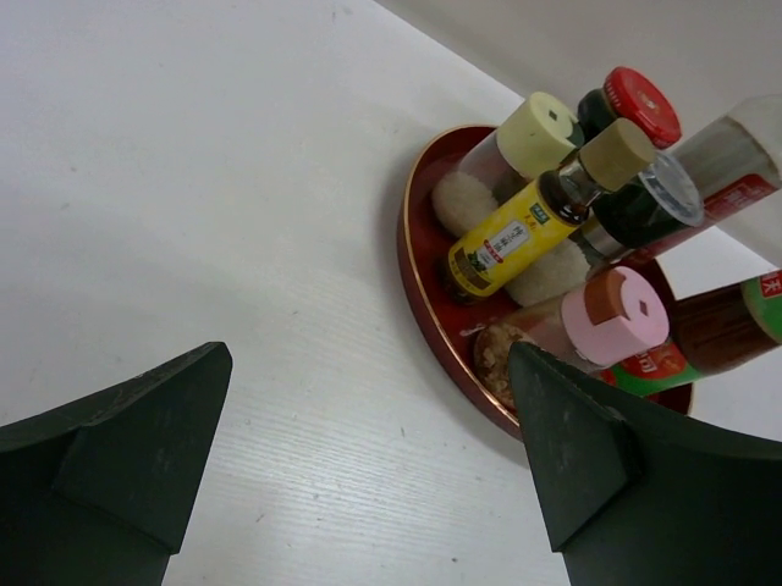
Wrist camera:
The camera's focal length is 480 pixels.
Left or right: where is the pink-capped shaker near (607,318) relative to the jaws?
right

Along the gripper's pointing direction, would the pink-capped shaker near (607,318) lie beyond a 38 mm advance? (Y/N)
Y

